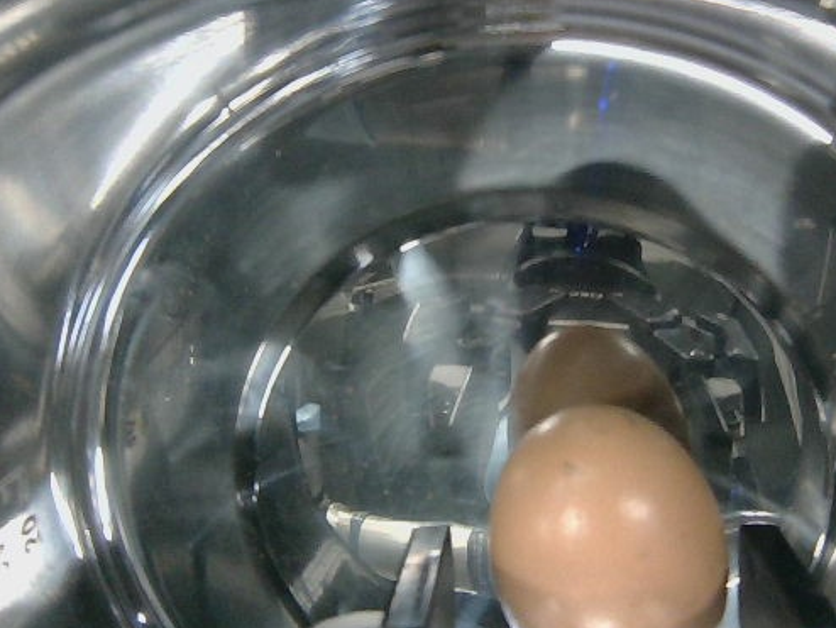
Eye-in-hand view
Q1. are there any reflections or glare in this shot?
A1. yes, the shiny metal surfaces show lots of bright glare and reflections.

Q2. Estimate depth: the tan egg at (610, 554).
A2. About 11.3 centimetres

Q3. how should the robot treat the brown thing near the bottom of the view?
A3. hold it gently with light, even pressure and set it down slowly, since an egg can crack easily.

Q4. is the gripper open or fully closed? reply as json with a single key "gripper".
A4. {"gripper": "open"}

